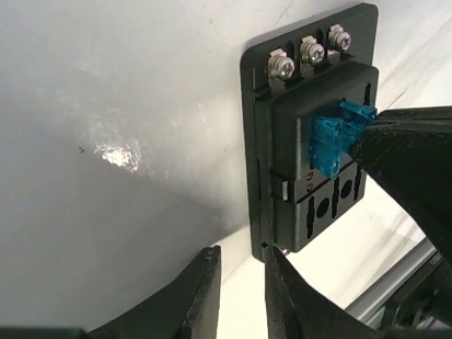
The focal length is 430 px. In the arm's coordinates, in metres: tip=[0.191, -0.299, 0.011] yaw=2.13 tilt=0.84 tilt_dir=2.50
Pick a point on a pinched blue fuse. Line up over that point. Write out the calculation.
Pinched blue fuse: pixel (335, 134)
Where the gripper would land: (218, 247)
Offset right in the image ~ 0.028 m
Offset up in the image ~ 0.041 m
Image right, in the arm's axes = (cos(yaw), sin(yaw)) = (cos(2.13), sin(2.13)) = (-0.531, 0.848)
Image up, in the arm's axes = (-sin(yaw), cos(yaw)) = (-0.848, -0.531)
Move = offset right * image right + offset up * image up = 0.028 * (-0.531, 0.848) + 0.041 * (-0.848, -0.531) = (-0.050, 0.002) m
New position = tip + move = (0.191, -0.299) + (-0.050, 0.002) = (0.141, -0.297) m
Distance to move = sqrt((-0.050)**2 + 0.002**2) = 0.050 m
Lined up before moving (within 0.02 m)? 0.050 >= 0.02, so no
